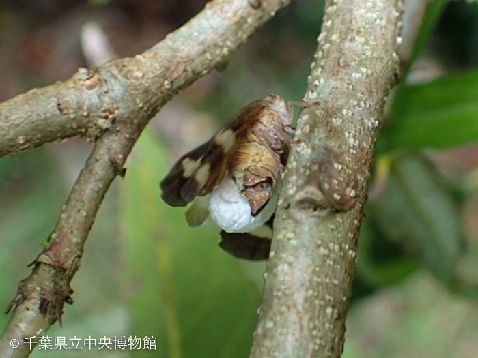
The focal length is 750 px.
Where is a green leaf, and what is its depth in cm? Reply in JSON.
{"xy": [421, 215], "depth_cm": 6.6}
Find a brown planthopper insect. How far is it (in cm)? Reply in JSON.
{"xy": [236, 170], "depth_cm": 4.4}
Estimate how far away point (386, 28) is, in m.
0.043
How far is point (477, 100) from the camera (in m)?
0.063
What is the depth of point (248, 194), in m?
0.043
